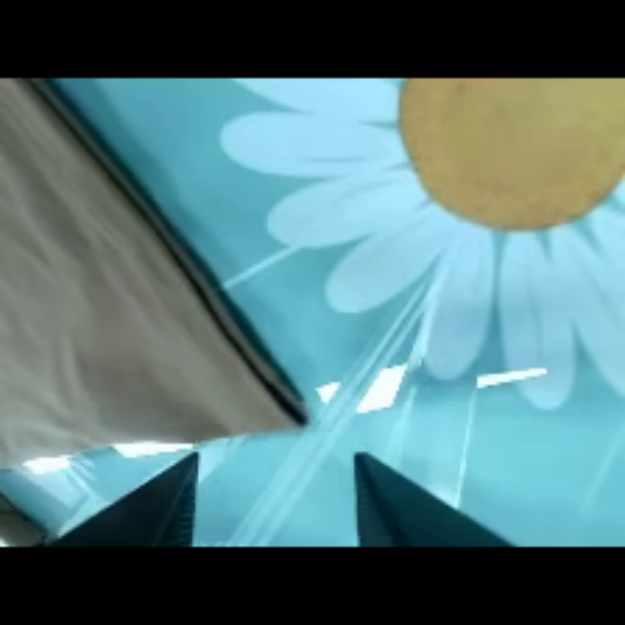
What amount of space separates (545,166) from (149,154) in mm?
101

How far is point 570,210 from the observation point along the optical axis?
120 millimetres

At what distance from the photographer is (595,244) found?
0.122m

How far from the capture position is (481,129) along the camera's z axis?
4.65 inches

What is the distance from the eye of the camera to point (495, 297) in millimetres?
144

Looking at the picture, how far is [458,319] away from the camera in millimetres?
155

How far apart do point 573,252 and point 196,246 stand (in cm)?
10.3

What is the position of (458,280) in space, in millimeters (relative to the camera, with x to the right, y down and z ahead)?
(43, -15, 146)

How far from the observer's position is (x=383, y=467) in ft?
0.595

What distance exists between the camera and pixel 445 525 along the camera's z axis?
14.2cm

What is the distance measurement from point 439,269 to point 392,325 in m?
0.026

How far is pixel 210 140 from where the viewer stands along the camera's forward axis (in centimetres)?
15.6

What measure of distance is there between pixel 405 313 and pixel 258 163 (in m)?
0.053

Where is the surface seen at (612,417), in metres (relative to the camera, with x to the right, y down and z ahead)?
(0.080, 0.016, 0.151)

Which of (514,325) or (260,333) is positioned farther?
(260,333)

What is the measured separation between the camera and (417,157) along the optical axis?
0.129 meters

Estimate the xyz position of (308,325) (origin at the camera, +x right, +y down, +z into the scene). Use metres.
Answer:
(0.011, -0.006, 0.187)

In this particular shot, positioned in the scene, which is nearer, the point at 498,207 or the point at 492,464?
the point at 498,207

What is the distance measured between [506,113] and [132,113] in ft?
0.308

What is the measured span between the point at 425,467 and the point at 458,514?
58 mm
